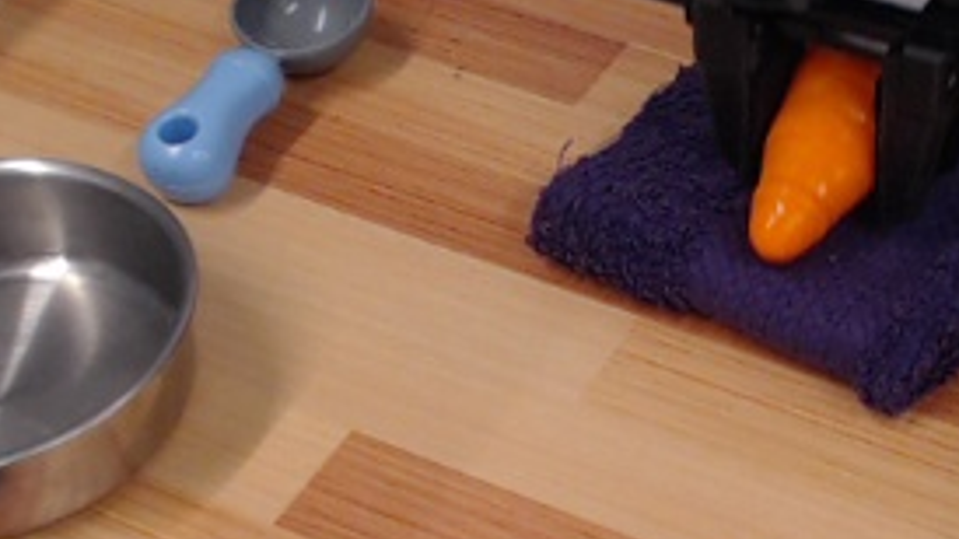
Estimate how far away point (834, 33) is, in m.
0.474
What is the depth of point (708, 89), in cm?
49.0
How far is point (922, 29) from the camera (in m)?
0.465
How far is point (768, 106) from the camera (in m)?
0.503
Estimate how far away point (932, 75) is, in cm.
45.5
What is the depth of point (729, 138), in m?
0.498
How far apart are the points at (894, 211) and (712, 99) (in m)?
0.050
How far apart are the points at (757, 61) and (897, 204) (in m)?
0.046
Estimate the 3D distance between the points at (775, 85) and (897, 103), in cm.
4.6
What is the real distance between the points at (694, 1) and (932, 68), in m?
0.058
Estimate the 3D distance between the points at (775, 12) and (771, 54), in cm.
1.8
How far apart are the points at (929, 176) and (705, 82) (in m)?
0.057
